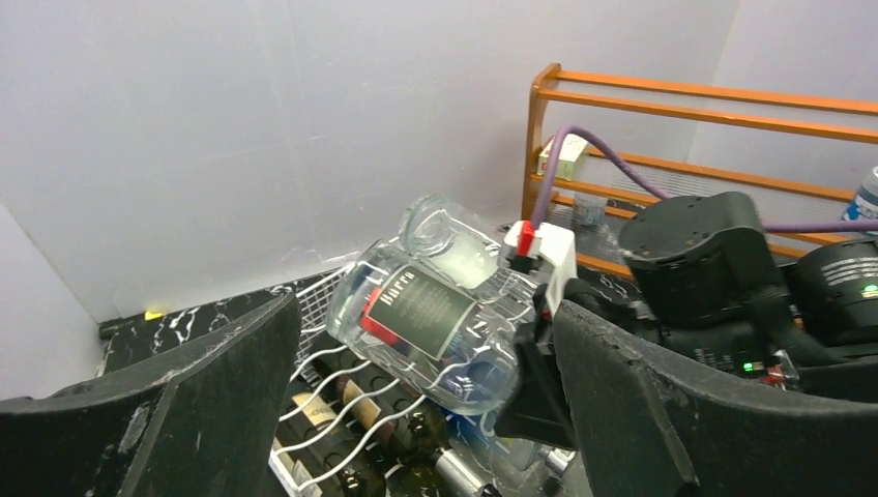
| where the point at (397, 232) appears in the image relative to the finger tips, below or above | above |
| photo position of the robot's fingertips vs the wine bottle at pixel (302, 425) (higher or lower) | higher |
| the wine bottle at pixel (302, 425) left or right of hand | left |
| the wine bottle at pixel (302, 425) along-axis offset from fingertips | 81 millimeters |
